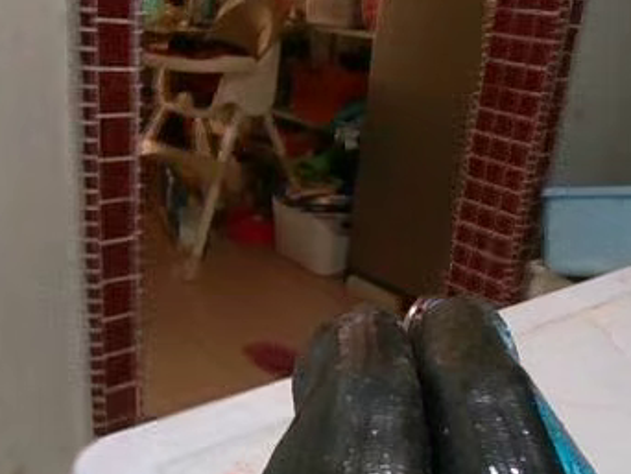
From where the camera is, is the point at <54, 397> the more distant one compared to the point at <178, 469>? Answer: Yes
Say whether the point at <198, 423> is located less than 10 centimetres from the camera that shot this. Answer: No
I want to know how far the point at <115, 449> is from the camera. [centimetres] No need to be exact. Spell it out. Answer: Thirty centimetres
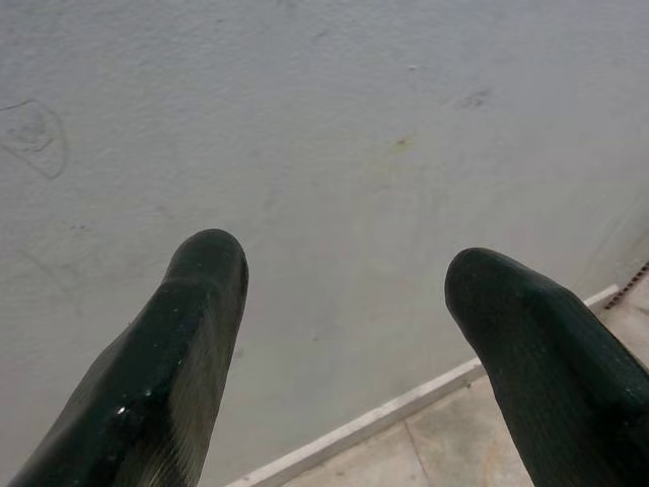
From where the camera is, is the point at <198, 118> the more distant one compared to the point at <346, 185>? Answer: No
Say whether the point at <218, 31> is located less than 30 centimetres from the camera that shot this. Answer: Yes
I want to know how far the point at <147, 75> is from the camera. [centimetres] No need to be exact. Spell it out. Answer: Twenty centimetres
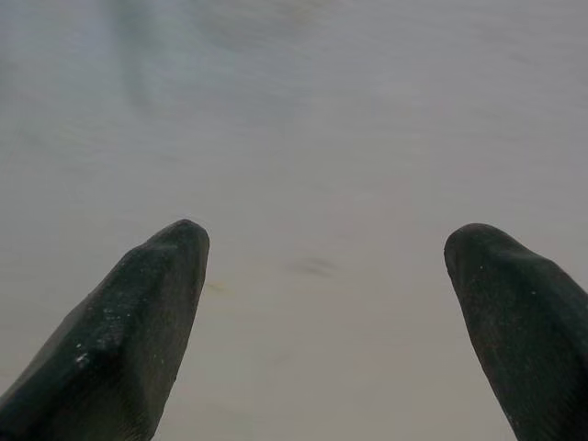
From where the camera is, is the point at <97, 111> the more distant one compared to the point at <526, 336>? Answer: Yes
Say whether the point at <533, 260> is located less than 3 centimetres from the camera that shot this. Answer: No
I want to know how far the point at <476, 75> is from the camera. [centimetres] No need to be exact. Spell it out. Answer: Seventeen centimetres
